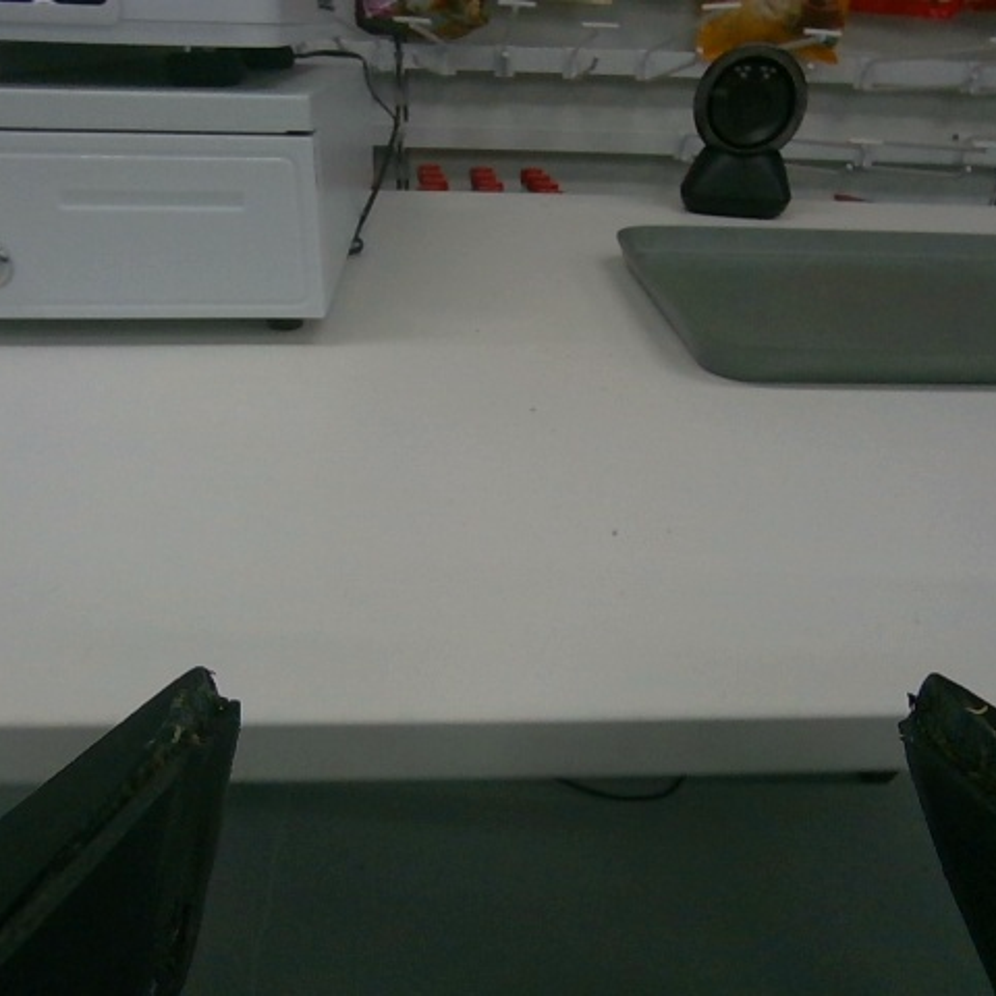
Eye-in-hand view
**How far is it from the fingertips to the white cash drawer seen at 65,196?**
38.9 cm

